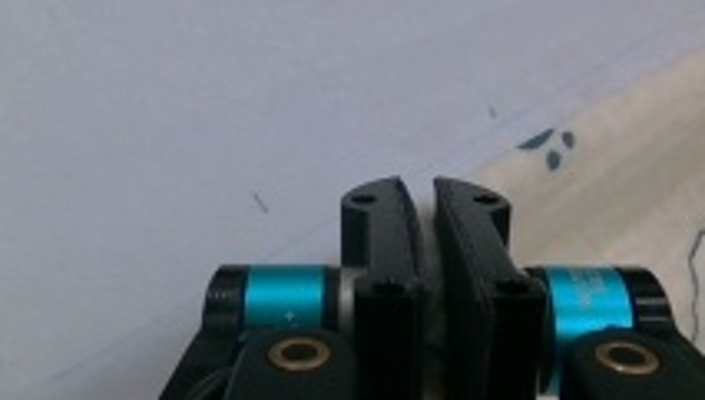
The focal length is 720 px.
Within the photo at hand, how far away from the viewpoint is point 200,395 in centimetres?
7.4

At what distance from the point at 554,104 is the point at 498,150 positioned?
25 mm

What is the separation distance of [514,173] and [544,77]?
2.33 inches

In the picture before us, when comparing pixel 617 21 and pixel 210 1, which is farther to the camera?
pixel 617 21

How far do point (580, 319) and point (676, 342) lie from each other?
0.033ft

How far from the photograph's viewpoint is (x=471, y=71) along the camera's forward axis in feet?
0.63

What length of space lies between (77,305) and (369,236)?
0.07 metres

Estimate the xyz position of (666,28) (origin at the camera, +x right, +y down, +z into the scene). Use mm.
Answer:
(94, -51, 215)

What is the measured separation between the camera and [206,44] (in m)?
0.18

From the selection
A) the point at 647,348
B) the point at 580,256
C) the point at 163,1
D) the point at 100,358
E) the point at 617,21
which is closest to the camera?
the point at 647,348

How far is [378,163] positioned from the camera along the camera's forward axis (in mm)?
169

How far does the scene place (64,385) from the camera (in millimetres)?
129

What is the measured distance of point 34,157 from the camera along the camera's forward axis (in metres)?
0.15

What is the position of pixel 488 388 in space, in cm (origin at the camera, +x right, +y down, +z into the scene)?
(1.5, 2.1, 8.0)

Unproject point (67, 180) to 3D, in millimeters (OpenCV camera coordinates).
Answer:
(-61, -4, 154)

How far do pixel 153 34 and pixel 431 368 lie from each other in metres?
0.12

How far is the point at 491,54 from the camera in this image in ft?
0.64

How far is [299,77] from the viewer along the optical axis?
18.0 centimetres

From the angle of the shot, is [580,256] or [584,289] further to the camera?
[580,256]

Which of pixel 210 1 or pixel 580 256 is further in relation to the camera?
pixel 210 1

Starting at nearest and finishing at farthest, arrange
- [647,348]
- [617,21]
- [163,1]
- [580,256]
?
[647,348] → [580,256] → [163,1] → [617,21]

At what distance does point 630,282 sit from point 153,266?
0.10 metres

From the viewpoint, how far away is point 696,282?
0.533 feet
